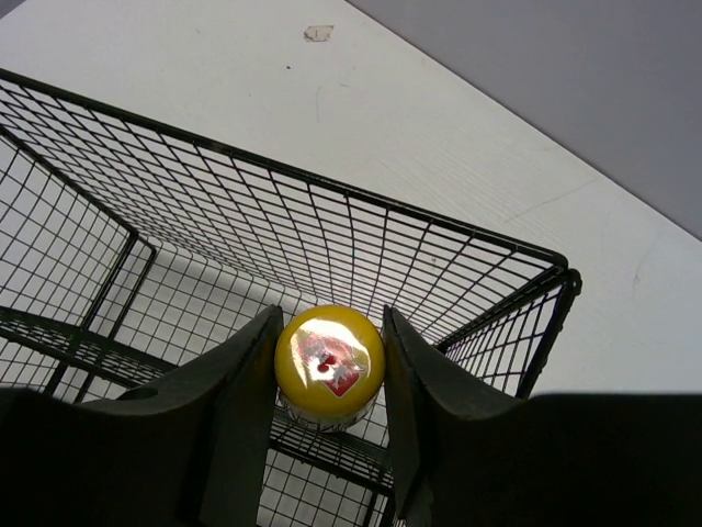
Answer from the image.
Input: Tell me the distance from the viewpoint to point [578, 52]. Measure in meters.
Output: The camera is 0.322m from point [578, 52].
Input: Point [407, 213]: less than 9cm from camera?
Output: No
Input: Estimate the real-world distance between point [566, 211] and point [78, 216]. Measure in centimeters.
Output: 43.7cm
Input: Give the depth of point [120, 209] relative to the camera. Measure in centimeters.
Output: 30.2cm.
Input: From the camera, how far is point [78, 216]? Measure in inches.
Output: Roughly 14.9in from the viewpoint.
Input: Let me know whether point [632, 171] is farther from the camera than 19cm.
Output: Yes
